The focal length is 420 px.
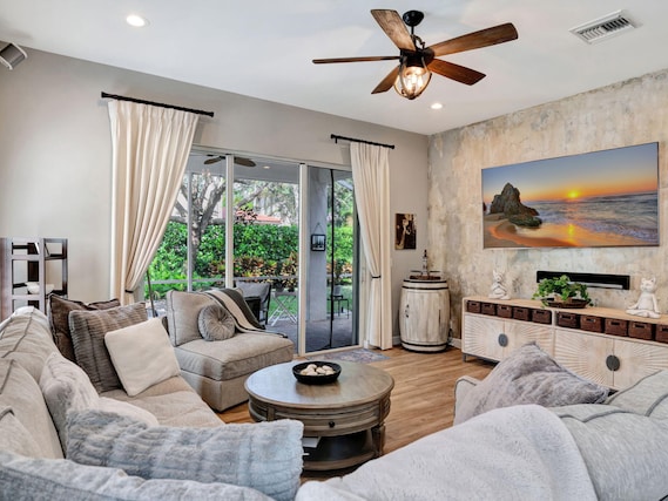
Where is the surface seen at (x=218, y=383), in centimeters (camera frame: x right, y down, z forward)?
(-87, 101, 319)

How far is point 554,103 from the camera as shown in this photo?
450cm

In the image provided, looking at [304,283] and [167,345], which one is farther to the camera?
[304,283]

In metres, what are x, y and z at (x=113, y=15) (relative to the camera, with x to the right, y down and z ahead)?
(-1.50, -1.60, 2.86)

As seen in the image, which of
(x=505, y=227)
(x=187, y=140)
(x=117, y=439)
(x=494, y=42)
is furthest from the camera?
(x=505, y=227)

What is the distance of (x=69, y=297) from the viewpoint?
3546mm

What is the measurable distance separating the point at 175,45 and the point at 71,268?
6.65 feet

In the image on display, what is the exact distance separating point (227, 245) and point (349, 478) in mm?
3913

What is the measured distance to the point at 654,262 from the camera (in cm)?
379

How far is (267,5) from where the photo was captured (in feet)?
8.94

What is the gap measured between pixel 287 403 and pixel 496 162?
4.04 meters

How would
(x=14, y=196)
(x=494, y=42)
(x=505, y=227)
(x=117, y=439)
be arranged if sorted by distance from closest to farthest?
(x=117, y=439)
(x=494, y=42)
(x=14, y=196)
(x=505, y=227)

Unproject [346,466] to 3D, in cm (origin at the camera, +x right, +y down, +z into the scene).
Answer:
(7, 122, 238)

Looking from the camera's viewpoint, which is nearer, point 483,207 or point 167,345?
point 167,345

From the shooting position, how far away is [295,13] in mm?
2820

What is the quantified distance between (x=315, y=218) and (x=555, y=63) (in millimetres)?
2858

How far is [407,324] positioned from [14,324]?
4092 mm

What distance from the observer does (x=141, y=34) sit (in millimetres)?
3121

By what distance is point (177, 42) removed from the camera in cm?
324

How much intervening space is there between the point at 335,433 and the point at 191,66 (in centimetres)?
320

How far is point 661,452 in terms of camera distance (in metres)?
0.96

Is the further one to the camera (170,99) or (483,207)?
(483,207)

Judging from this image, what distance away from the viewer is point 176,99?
13.3 ft
